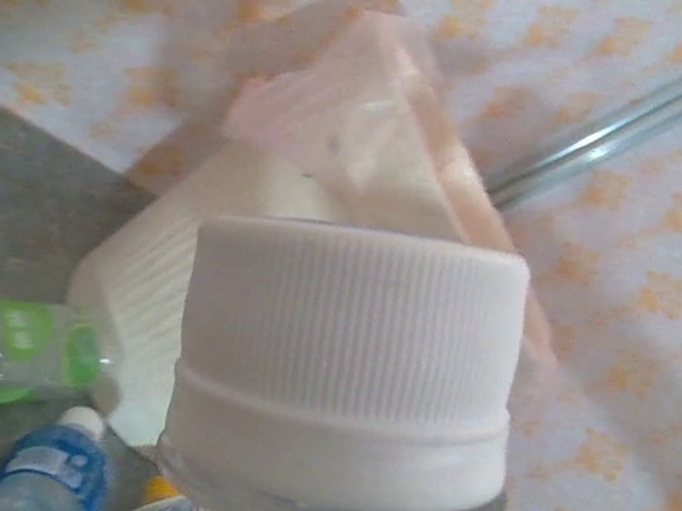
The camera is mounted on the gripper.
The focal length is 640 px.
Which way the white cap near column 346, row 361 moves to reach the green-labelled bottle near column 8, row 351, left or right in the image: left.
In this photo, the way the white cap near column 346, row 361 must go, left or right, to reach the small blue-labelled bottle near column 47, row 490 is left.
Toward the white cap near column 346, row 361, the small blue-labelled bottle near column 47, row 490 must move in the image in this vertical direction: up.
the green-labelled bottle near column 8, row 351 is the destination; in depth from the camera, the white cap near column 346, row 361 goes farther
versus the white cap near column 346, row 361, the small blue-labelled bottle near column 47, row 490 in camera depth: farther
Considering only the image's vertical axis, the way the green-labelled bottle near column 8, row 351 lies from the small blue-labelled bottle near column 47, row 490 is up.
